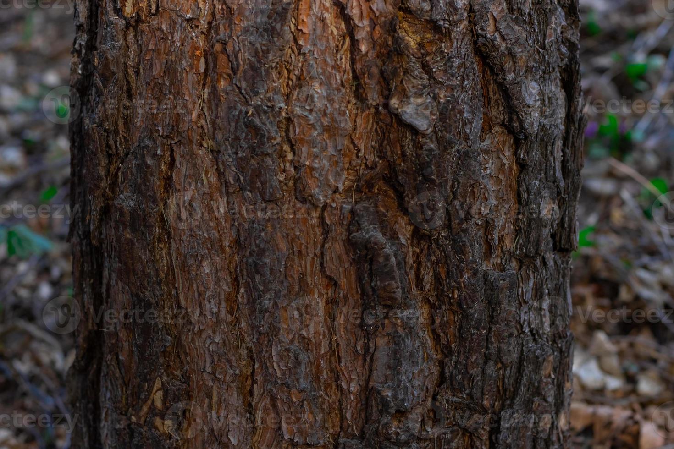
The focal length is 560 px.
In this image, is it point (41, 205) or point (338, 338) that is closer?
point (338, 338)

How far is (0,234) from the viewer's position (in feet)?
8.11

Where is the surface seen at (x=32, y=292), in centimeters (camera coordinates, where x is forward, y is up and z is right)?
(274, -33, -150)

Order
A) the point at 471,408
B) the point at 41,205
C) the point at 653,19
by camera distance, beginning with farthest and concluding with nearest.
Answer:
the point at 653,19 > the point at 41,205 > the point at 471,408

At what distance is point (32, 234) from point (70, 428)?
1003 millimetres

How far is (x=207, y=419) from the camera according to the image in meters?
1.11

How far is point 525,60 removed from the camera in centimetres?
104

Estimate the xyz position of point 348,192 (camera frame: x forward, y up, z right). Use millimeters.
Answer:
(1003, 58, 20)

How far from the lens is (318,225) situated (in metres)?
1.00

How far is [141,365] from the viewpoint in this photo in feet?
3.76

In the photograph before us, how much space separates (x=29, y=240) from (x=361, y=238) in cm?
172

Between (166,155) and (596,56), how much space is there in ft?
11.9

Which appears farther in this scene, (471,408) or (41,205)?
(41,205)

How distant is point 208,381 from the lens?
1.09 m

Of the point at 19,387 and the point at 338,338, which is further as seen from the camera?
the point at 19,387

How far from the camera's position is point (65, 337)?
2521 mm

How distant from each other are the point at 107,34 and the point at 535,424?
1185 mm

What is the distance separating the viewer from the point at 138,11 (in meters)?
1.01

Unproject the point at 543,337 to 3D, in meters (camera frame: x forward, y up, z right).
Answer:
(1.20, -0.24, 0.45)

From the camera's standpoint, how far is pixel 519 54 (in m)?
1.03

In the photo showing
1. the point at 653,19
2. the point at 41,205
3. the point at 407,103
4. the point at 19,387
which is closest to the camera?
the point at 407,103

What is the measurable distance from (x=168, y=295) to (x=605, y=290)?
7.09 feet

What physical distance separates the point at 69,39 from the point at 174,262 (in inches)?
184
